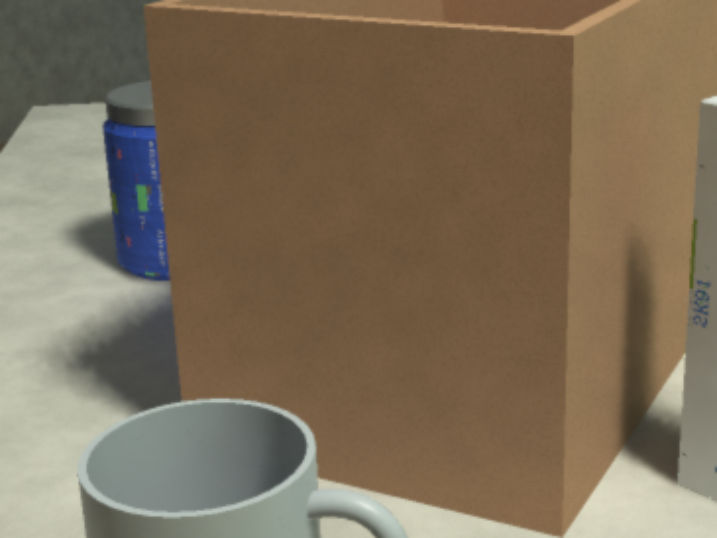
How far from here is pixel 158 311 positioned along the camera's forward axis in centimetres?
79.9

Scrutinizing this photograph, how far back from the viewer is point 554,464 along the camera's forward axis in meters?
0.53

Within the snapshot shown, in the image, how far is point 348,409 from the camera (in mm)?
578

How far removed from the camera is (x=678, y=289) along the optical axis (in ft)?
2.21

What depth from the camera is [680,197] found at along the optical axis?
64.8 cm

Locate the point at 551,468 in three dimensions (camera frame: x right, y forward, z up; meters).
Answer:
(0.083, 0.535, -0.086)

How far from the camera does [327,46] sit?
1.698 feet

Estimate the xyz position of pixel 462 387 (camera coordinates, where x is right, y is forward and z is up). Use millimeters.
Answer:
(45, 543, -52)

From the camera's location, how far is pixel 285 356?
585 millimetres

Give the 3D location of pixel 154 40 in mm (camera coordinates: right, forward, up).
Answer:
(-90, 560, 102)

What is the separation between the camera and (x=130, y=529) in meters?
0.42

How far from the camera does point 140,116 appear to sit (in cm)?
80.5
